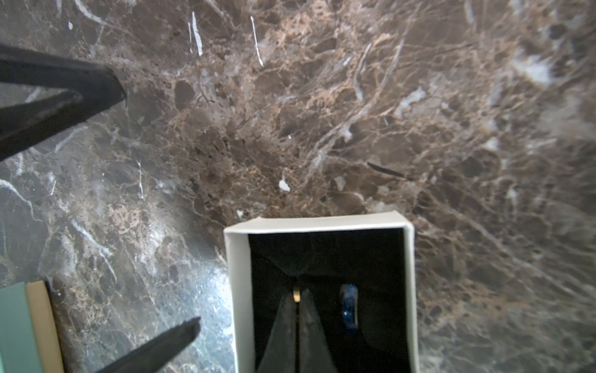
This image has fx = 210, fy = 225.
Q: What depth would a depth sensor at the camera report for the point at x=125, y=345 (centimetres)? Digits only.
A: 14.9
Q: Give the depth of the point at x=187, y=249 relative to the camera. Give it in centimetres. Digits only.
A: 13.3
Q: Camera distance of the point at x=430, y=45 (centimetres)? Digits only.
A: 9.5
